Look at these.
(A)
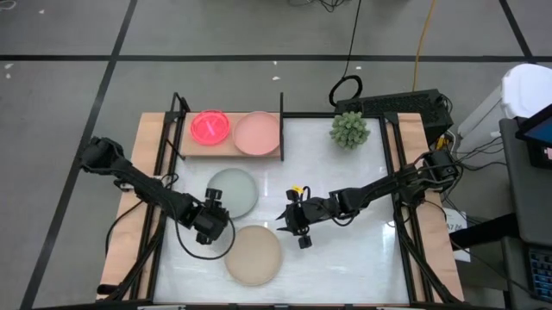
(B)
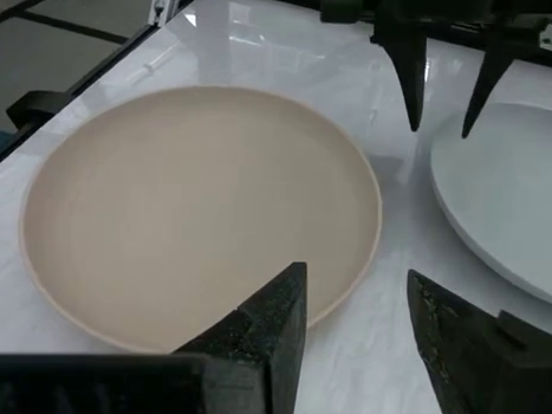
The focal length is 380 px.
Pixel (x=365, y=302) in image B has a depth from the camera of 21.3 cm.
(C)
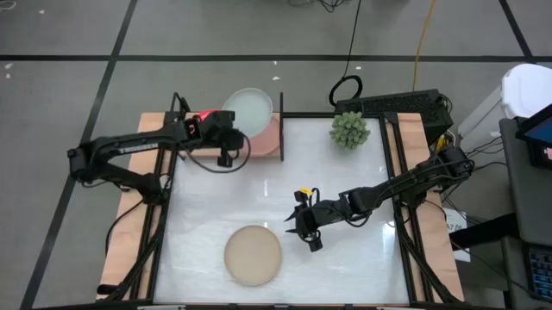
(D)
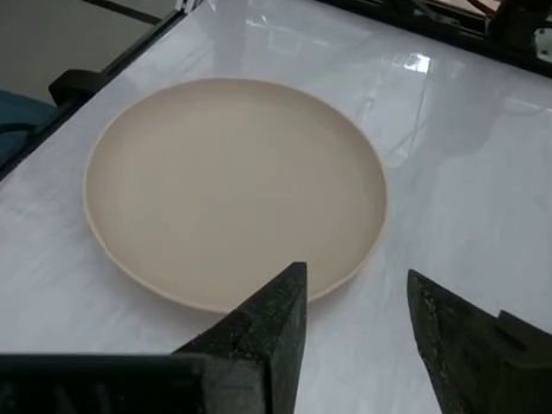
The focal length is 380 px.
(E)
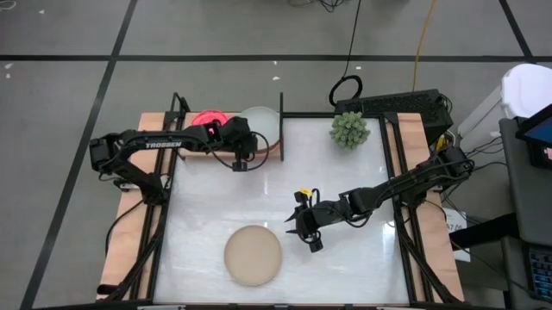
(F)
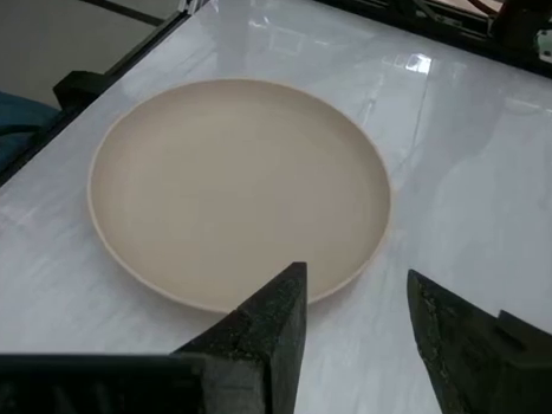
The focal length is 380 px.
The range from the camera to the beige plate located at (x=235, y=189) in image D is 27.8 cm.
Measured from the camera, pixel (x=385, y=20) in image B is 24.3 cm away.
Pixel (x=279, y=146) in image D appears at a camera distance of 30.1 cm.
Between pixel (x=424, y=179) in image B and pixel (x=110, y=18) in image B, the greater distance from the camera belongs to pixel (x=110, y=18) in image B.
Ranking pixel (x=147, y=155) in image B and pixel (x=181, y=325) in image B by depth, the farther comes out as pixel (x=147, y=155) in image B.
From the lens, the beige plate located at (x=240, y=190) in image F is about 27.9 cm away.
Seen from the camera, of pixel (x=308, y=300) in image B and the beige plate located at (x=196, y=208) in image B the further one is the beige plate located at (x=196, y=208) in image B.
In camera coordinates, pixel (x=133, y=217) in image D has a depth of 25.8 cm.
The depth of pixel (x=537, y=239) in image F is 27.7 cm.
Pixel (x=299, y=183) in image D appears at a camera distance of 28.5 cm.
